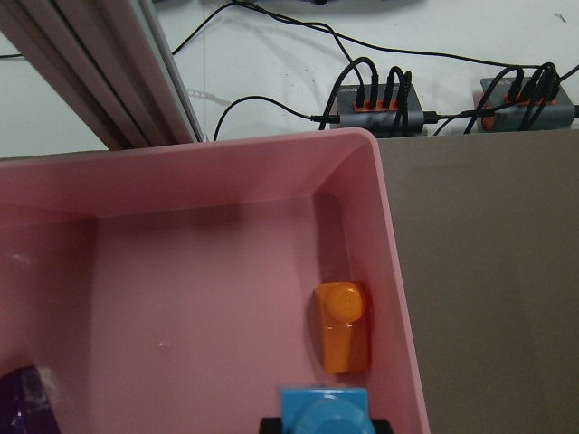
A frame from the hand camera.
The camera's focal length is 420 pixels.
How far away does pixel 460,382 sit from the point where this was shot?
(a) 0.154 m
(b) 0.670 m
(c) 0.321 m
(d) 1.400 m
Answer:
c
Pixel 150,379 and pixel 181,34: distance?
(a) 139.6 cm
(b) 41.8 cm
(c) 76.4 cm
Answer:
b
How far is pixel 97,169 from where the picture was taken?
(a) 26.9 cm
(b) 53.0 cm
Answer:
a
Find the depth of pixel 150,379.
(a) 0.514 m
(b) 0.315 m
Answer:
b
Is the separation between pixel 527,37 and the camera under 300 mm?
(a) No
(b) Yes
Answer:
a
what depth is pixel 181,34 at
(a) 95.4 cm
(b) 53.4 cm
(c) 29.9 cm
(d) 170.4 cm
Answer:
b
